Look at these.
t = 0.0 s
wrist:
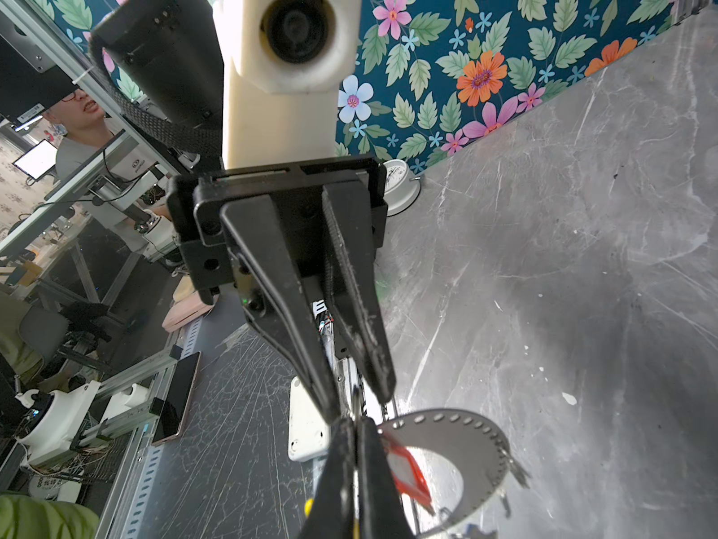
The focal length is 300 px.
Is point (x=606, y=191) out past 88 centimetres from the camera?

No.

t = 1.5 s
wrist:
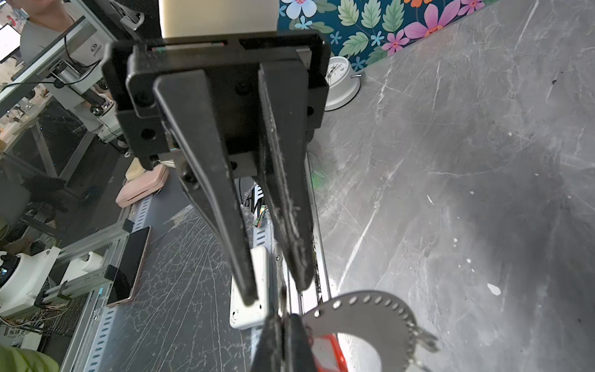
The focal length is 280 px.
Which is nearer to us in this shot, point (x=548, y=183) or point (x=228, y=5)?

Point (x=228, y=5).

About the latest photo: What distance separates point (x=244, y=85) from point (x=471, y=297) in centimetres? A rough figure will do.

35 centimetres.

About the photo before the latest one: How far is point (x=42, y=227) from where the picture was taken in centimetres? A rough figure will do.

64 centimetres.

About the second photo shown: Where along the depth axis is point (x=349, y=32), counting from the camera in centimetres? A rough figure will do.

66 centimetres.

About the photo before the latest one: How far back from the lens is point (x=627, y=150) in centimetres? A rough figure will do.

45 centimetres.

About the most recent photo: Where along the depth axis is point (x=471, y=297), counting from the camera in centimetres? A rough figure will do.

34 centimetres.

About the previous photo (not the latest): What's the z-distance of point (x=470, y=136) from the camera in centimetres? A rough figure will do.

71 centimetres.

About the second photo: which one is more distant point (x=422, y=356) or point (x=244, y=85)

Point (x=422, y=356).

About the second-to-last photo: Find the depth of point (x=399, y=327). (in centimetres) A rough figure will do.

47 centimetres.

